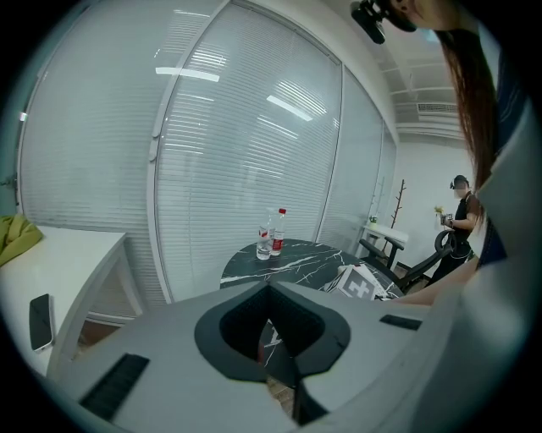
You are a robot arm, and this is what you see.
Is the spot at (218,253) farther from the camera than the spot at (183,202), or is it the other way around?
Of the spot at (218,253) and the spot at (183,202), the camera is farther from the spot at (218,253).
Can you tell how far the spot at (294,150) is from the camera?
In camera coordinates, the spot at (294,150) has a depth of 28.0 inches.
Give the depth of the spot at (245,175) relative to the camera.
Relative to the camera, the spot at (245,175) sits at a depth of 24.6 inches.
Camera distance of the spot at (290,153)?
The spot at (290,153) lies at roughly 27.8 inches from the camera.
